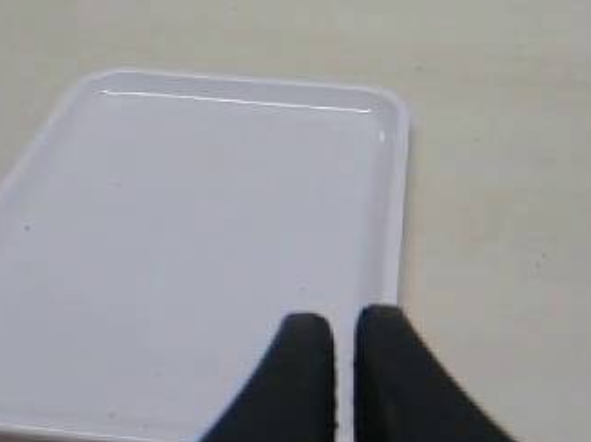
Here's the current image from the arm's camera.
Q1. Any idea how far point (0, 26) is from the tray at (147, 240)? Roughly is fine. Write numbers in words.
A1. Twenty-six centimetres.

Q2. In this picture, how far from the camera is the tray at (147, 240)? Roughly is fine. Write numbers in words.
A2. Forty-three centimetres.

Q3. Compared with point (523, 236), is point (227, 354) closer to the camera? (Y/N)
A3. Y.

